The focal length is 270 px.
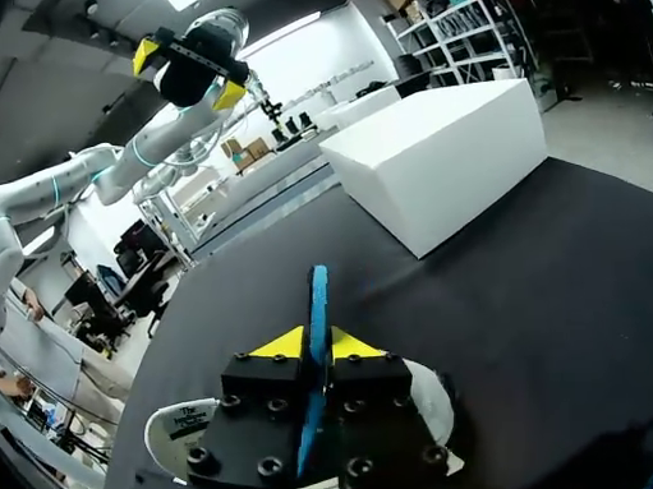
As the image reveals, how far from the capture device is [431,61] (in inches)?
143.40

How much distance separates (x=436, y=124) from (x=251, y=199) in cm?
116.7

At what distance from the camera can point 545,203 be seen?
0.268 metres

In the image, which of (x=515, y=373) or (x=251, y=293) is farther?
(x=251, y=293)

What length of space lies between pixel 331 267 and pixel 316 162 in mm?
898

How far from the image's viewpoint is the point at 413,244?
1.092 feet

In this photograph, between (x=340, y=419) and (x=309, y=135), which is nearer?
(x=340, y=419)

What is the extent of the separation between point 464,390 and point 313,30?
204.05 inches

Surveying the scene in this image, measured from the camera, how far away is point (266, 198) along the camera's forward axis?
1.169m

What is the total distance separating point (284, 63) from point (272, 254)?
4.481 metres

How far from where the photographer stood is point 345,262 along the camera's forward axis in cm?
43.3

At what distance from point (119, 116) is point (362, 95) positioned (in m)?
4.480

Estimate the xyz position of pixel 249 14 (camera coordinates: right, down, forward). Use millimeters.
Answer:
(-1311, -3984, 3249)

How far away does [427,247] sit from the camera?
0.335 m

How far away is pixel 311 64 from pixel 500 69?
307.9 centimetres

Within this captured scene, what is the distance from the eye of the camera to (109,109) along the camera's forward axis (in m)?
3.295

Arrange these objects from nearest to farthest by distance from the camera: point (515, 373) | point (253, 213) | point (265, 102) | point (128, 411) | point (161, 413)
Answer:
point (161, 413), point (515, 373), point (128, 411), point (253, 213), point (265, 102)

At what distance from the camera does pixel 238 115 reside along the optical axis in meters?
2.020

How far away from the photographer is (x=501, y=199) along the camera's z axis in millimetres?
327

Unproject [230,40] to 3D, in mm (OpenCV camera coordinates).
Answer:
(-125, -268, 261)

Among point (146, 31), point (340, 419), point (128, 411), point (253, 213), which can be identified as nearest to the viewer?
point (340, 419)

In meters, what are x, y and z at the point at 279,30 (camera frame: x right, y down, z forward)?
(-0.764, -3.559, 3.368)
